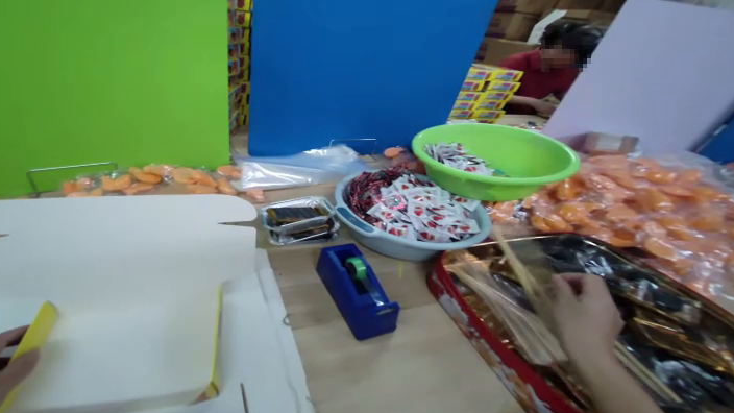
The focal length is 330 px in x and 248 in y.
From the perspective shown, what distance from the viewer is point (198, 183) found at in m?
0.673

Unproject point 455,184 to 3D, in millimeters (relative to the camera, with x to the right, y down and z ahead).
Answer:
(174, -63, 699)

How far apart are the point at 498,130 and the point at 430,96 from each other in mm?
260

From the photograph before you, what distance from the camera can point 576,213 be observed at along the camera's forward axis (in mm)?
796

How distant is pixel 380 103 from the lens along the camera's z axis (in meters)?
0.867

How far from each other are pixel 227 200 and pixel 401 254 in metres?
0.374

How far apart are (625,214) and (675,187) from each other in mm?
200

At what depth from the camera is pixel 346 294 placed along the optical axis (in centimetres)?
49.8

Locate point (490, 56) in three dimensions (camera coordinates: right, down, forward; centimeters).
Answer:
(123.9, -199.5, 322.5)

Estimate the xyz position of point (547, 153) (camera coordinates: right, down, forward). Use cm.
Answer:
(37.5, -15.5, 75.0)

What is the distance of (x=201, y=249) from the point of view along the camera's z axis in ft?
1.238

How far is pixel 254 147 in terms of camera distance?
0.826 meters

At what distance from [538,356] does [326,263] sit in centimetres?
30.6

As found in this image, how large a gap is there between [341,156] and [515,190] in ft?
1.517

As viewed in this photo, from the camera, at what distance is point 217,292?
418 mm

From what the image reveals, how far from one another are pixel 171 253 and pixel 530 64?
7.296ft

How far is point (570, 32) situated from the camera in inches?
65.26

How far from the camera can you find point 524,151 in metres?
0.780
